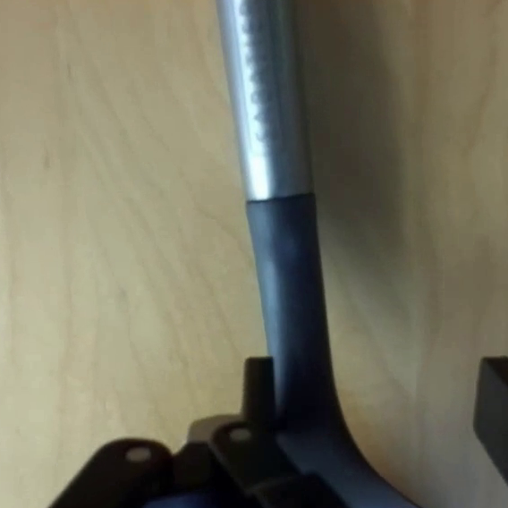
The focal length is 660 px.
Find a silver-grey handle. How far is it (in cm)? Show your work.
Pixel: (266, 98)
Edges: (230, 97), (300, 87)
Apparent size = √((300 - 230)² + (97 - 87)²) = 71 px
Actual size ≈ 1.7 cm
Depth = focal length × actual size / apparent size = 660 × 1.7 / 71 = 15.8 cm
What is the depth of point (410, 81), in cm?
17.3
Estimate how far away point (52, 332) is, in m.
0.200
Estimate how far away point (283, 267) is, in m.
0.161
